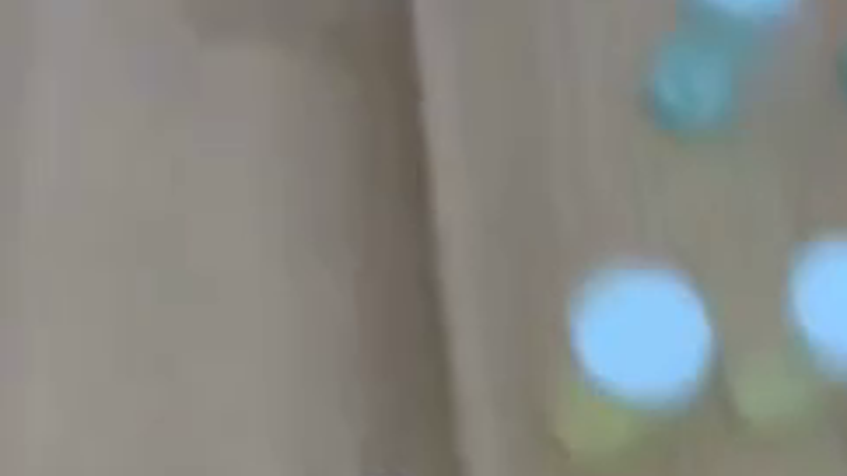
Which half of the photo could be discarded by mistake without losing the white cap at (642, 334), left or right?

left

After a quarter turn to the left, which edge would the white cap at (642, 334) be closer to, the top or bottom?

top

